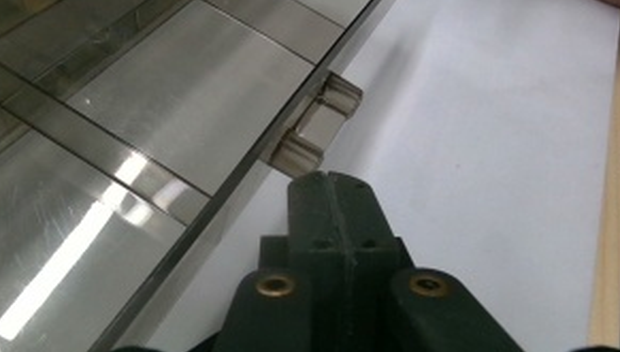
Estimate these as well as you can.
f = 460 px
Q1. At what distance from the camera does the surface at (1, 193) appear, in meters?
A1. Depth: 0.131 meters.

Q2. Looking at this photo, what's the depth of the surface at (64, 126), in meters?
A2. Looks like 0.149 meters.

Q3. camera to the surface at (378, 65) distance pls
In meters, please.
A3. 0.203 meters or so.

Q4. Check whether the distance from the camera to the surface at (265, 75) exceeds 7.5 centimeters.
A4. Yes.

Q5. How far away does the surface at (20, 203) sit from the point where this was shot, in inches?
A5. Roughly 5.1 inches from the viewpoint.

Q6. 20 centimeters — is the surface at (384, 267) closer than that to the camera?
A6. Yes.

